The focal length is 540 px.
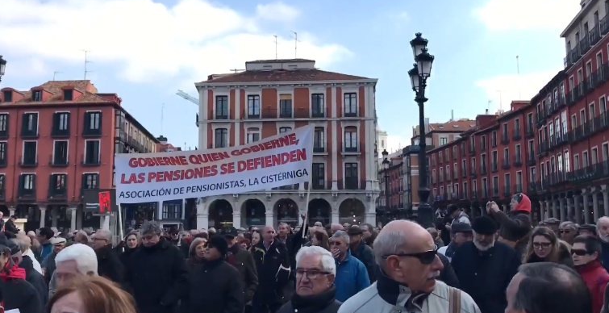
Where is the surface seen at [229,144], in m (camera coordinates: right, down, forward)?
(-6.18, -0.96, 44.42)

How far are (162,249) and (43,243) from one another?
397cm

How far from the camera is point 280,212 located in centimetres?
4483

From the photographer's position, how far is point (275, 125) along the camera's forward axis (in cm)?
4492

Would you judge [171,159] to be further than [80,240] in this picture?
Yes

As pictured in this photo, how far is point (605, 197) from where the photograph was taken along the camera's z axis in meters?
30.6

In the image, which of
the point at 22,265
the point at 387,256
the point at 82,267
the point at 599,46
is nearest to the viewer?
the point at 387,256

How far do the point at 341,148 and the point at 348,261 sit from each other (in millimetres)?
38895

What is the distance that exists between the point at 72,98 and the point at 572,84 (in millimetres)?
38698

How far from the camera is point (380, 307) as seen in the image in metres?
2.55

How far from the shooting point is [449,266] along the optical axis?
182 inches

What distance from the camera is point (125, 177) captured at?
9.97 meters

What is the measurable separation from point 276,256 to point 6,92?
46.7 metres

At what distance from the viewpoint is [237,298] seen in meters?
5.53

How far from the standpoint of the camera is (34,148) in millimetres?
44878

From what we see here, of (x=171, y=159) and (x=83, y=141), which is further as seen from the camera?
(x=83, y=141)

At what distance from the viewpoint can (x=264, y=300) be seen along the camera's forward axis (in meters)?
7.49

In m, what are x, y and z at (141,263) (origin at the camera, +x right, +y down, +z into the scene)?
(-1.90, 1.25, 6.29)

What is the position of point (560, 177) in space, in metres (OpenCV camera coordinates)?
(18.30, 1.53, 38.84)

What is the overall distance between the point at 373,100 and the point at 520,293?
4325cm

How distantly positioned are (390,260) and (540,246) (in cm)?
314

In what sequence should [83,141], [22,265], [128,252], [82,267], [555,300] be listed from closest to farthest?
1. [555,300]
2. [82,267]
3. [22,265]
4. [128,252]
5. [83,141]
